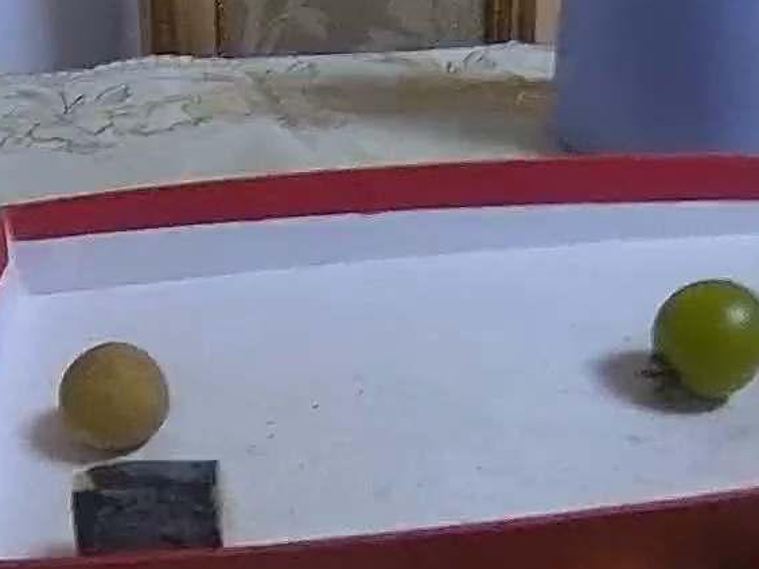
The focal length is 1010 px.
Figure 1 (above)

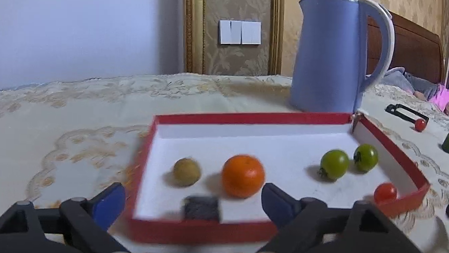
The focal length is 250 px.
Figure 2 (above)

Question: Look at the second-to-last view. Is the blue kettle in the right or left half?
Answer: Right

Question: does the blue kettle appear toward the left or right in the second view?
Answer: Right

